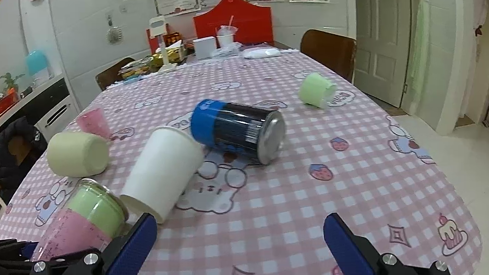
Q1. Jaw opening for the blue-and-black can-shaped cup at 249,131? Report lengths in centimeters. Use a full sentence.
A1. The width of the blue-and-black can-shaped cup at 249,131 is 5.8 centimeters.

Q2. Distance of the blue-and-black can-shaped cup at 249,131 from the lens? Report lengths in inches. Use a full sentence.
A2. Seen from the camera, the blue-and-black can-shaped cup at 249,131 lies at a depth of 9.0 inches.

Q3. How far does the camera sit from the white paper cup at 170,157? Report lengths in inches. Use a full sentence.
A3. Looking through the camera, the white paper cup at 170,157 is about 8.1 inches away.

